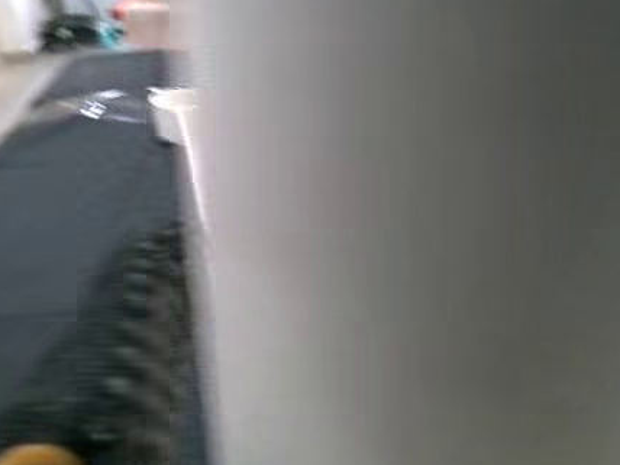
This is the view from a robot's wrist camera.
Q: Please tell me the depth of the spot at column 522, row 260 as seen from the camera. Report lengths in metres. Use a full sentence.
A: Measured from the camera, the spot at column 522, row 260 is 0.046 m away.
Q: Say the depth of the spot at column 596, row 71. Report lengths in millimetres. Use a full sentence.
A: The spot at column 596, row 71 appears at a camera distance of 40 mm.
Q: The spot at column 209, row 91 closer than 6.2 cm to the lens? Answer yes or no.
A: yes
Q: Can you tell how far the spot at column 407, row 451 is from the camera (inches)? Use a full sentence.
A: The camera sees the spot at column 407, row 451 at a depth of 2.2 in.
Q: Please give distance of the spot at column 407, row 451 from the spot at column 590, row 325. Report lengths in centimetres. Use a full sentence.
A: A string stretched from the spot at column 407, row 451 to the spot at column 590, row 325 would measure 2.0 cm.
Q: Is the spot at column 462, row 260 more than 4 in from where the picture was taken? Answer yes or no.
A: no
